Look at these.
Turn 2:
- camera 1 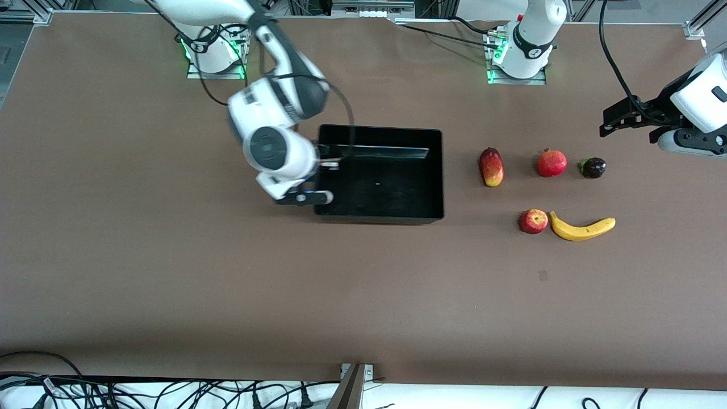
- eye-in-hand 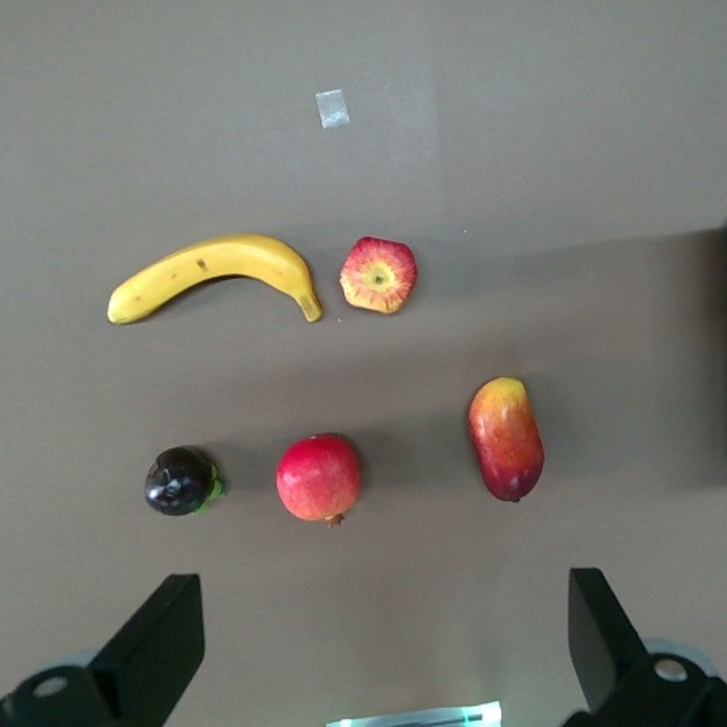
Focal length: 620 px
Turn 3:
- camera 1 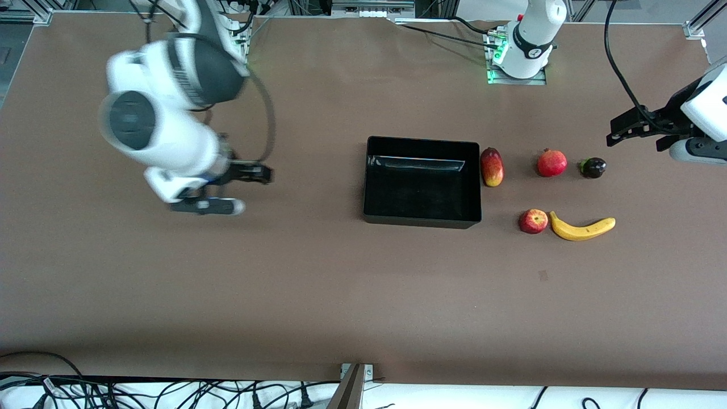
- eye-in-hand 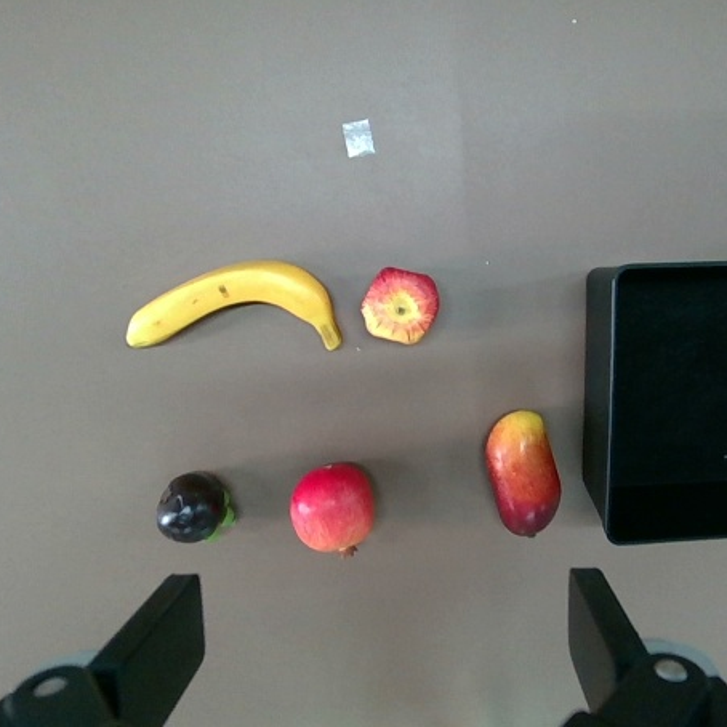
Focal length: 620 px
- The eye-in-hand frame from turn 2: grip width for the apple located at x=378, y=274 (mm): 63
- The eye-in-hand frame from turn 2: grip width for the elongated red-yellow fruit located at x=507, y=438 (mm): 63
